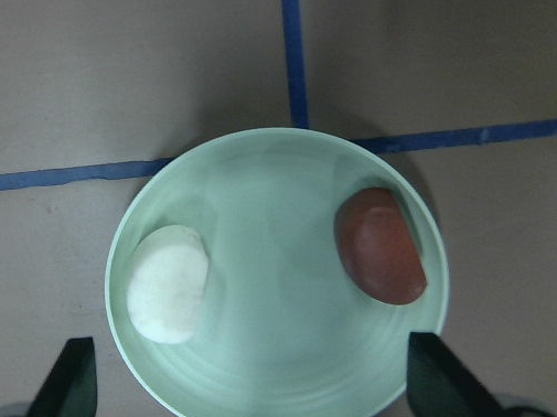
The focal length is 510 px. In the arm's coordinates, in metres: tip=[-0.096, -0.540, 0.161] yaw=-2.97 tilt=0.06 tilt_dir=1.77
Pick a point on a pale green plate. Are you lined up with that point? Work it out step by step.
Pale green plate: pixel (291, 349)
Spot straight below the gripper: (229, 216)
Error right in the picture ≈ 0.038 m
Error up in the picture ≈ -0.091 m
Picture right, in the arm's axes = (cos(yaw), sin(yaw)) = (cos(-2.97), sin(-2.97)) = (-0.985, -0.171)
Picture up, in the arm's axes = (-sin(yaw), cos(yaw)) = (0.171, -0.985)
Move = error right × picture right + error up × picture up = 0.038 × (-0.985, -0.171) + (-0.091) × (0.171, -0.985) = (-0.053, 0.083) m
Goal = tip + move = (-0.096, -0.540) + (-0.053, 0.083) = (-0.149, -0.457) m
Length of the move = √((-0.053)² + 0.083²) = 0.098 m
Lined up (within 0.02 m)? 0.098 ≥ 0.02, so no
